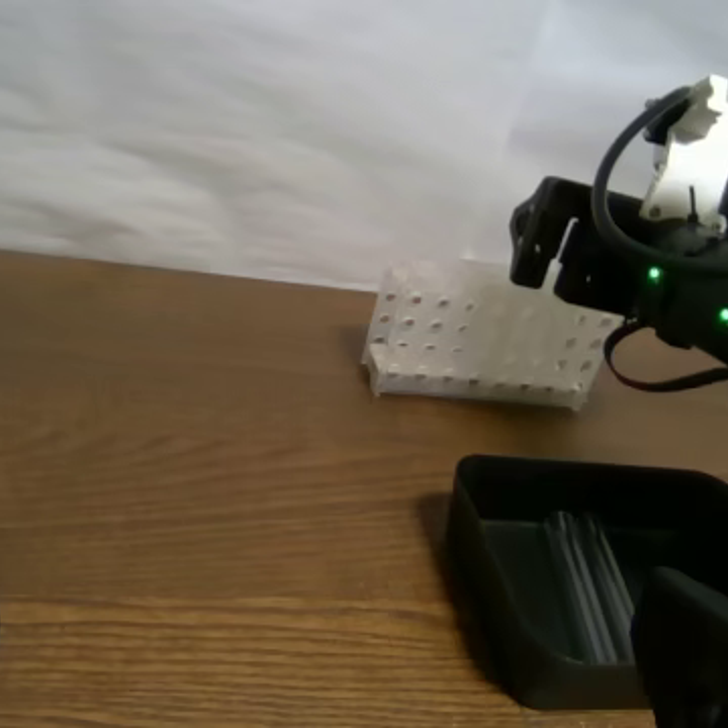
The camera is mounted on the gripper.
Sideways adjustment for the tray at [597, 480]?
right by 6.1 in
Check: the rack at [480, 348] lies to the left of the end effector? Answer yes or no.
no
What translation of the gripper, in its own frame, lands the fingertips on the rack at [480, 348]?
right by 4.2 in, down by 5.5 in, forward by 15.4 in
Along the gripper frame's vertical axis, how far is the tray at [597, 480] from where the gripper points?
down by 6.3 in
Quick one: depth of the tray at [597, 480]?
about 15.2 in
